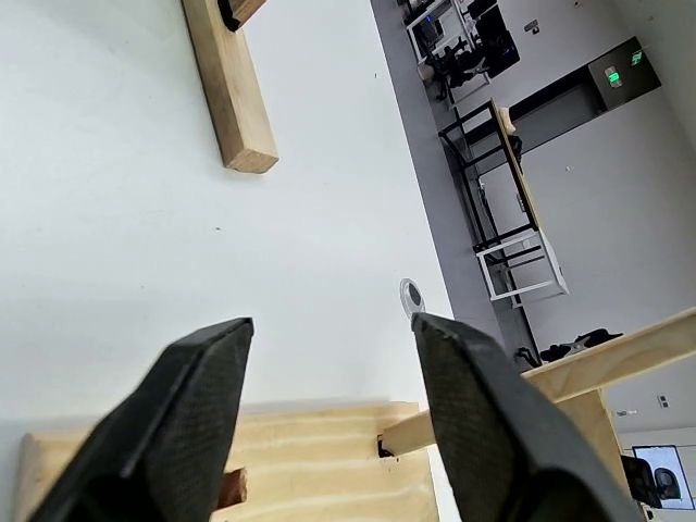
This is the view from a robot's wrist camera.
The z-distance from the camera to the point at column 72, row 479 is 5 centimeters.
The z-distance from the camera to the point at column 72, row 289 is 13 centimeters.
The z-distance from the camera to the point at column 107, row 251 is 14 centimeters.
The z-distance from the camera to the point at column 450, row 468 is 8 centimeters.
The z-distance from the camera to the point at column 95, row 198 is 15 centimeters.
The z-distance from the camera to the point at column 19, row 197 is 13 centimeters.
